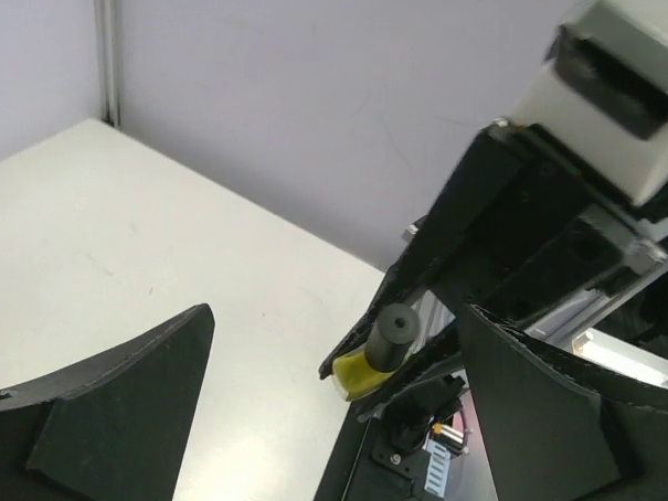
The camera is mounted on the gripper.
Say which is nearer to the lens: the point at x=104, y=80 or the point at x=60, y=383. Tell me briefly.

I'd say the point at x=60, y=383.

Say which is nearer to the lens: the point at x=391, y=318 or the point at x=135, y=161. Tell me briefly.

I'd say the point at x=391, y=318.

Say which is nearer to the lens: the point at x=188, y=200 or the point at x=645, y=342. Tell me briefly.

I'd say the point at x=188, y=200.

what depth is the point at x=616, y=323 at
Tell me briefly.

Looks like 1.997 m.

How distant is the point at x=60, y=383 from the point at x=391, y=318? Tell me briefly.

Straight line: 0.108 m.

If I drew a straight line from the point at x=616, y=323 to the point at x=645, y=342, how long would it be? Tell me briefly.

About 0.151 m, straight-line.

